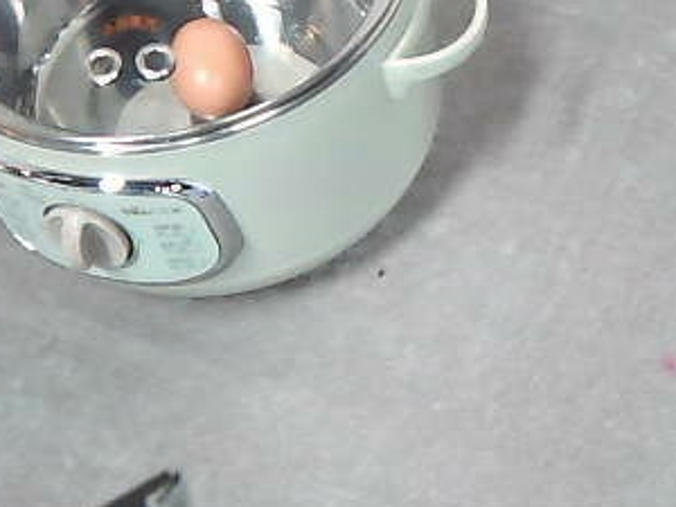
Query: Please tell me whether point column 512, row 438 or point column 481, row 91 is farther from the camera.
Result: point column 481, row 91
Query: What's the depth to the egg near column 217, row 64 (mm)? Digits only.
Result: 522
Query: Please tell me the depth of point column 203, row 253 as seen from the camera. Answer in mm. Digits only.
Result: 472
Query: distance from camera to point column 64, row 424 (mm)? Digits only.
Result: 517
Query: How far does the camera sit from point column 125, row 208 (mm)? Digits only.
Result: 452
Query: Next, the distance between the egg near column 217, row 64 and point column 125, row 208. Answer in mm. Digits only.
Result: 107
